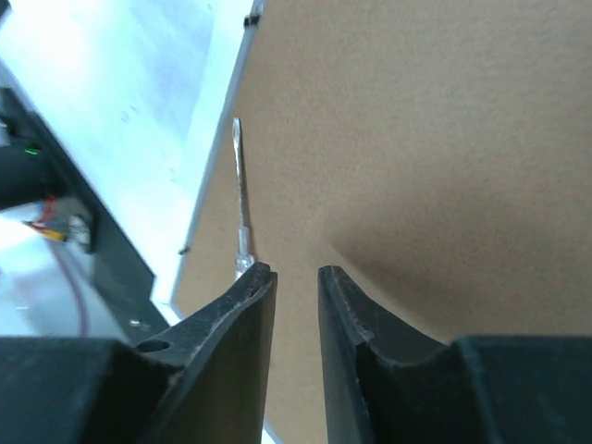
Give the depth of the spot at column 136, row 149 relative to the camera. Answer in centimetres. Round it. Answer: 29
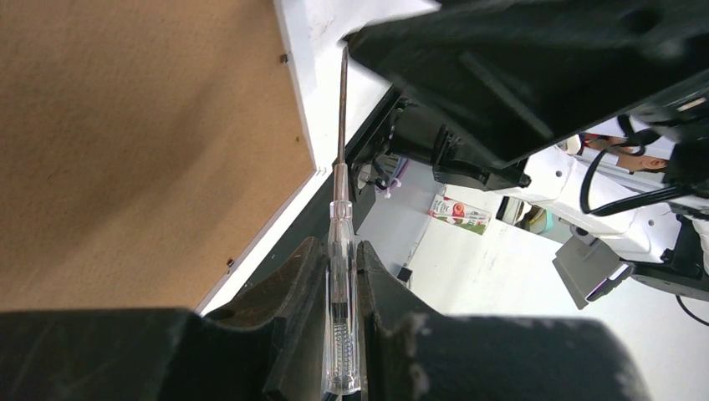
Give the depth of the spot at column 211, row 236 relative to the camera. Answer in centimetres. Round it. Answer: 20
